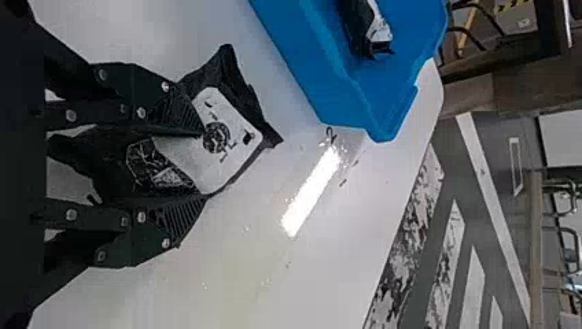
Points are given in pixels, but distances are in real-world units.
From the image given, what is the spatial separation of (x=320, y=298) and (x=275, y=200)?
0.108 meters

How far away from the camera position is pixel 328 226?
11.99 inches

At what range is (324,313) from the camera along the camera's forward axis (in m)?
0.284

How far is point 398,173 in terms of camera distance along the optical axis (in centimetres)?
42.3

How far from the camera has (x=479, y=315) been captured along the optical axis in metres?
2.830

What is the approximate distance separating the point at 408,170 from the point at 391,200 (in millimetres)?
73

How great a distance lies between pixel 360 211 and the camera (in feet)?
1.132

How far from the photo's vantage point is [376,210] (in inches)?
14.57

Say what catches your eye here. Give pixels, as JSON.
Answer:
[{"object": "black packet", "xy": [236, 140]}]

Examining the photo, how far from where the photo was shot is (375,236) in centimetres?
36.1

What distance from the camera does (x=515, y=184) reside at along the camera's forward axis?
4483 mm

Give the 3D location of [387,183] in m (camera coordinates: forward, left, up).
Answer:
(0.396, -0.122, -0.026)

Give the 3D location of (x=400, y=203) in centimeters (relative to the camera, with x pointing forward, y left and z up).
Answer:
(41.3, -14.5, -5.6)
